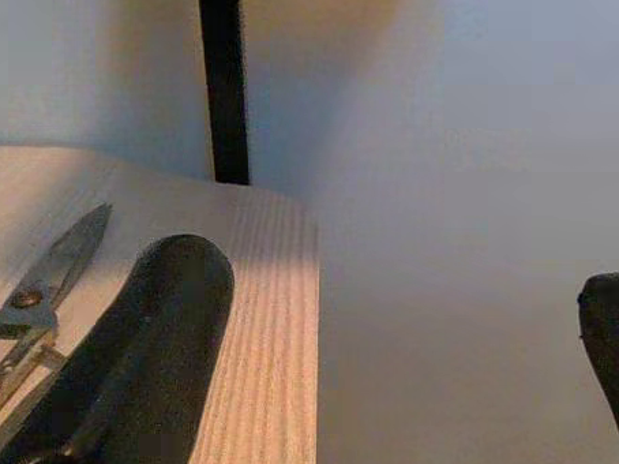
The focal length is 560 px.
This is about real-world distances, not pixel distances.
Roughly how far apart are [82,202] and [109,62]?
87mm

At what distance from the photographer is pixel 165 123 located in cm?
33.4

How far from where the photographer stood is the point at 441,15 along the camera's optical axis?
0.987 feet

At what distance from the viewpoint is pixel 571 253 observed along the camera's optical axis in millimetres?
394

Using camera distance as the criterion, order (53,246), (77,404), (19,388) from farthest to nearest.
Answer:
(53,246) → (19,388) → (77,404)

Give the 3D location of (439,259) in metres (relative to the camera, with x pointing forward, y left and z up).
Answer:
(0.398, -0.095, -0.020)

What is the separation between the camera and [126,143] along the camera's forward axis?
34.0cm

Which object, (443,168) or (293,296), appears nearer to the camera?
(293,296)

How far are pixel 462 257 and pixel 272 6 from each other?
21.5 cm

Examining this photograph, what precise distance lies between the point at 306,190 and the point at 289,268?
13.1 centimetres

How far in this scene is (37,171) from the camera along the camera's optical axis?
12.41 inches

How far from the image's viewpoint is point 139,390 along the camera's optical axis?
0.066 meters

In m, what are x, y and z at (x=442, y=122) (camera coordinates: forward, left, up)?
(0.337, -0.082, 0.068)

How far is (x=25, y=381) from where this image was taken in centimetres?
17.8

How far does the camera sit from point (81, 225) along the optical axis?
263mm

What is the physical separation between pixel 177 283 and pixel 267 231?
0.177 m

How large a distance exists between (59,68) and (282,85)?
0.405 ft

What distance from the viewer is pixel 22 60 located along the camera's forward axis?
32.1 centimetres

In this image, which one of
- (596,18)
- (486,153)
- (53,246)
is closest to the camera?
(53,246)

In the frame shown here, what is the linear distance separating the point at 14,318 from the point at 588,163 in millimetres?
333

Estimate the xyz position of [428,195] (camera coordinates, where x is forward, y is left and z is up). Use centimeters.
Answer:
(36.6, -8.0, 2.4)

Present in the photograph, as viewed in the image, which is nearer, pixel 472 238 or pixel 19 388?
pixel 19 388
